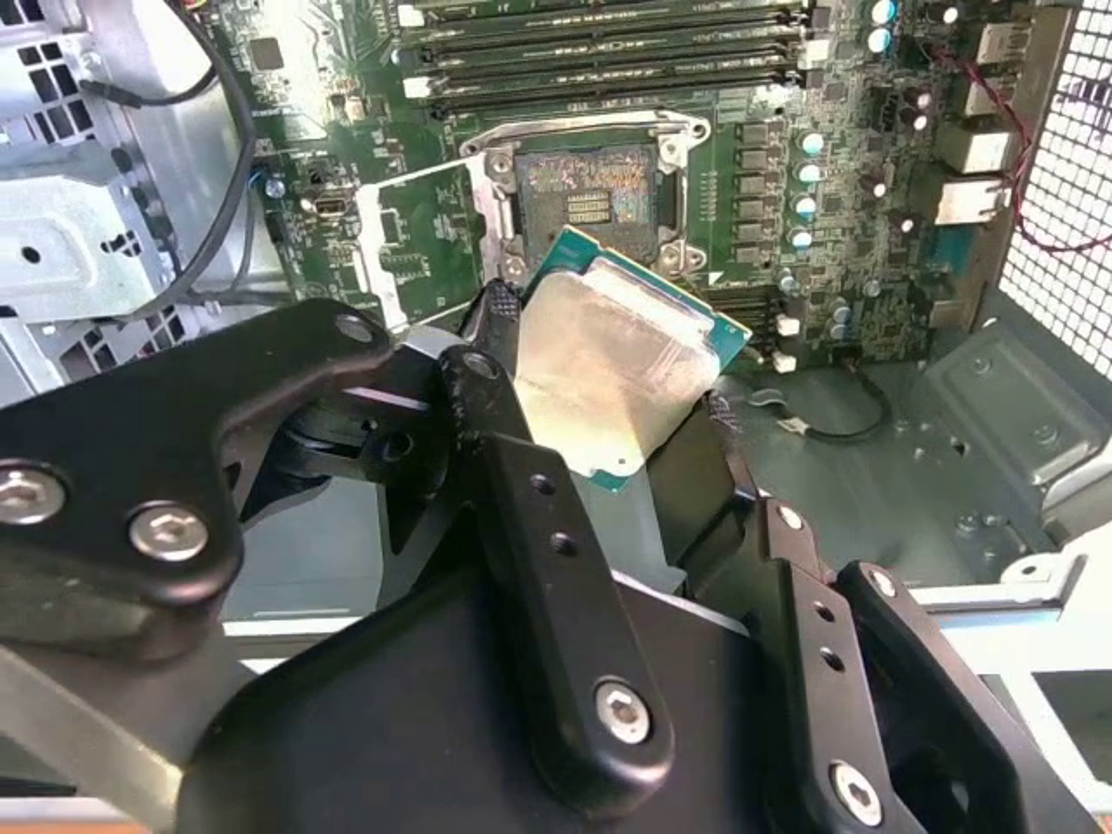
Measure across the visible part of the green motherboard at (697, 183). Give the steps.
True span ~ 28.1 cm
Endpoints: (259, 183), (949, 183)
Span in the image = 949 - 259 = 690 px
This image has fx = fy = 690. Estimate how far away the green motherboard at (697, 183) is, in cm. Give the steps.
Distance from the camera = focal length * true span / span in the image = 690 * 28.1 / 690 = 28.1 cm
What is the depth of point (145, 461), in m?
0.065
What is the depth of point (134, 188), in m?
0.308
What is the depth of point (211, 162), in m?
0.304
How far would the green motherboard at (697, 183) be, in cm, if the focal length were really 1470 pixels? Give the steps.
Distance from the camera = focal length * true span / span in the image = 1470 * 28.1 / 690 = 59.9 cm
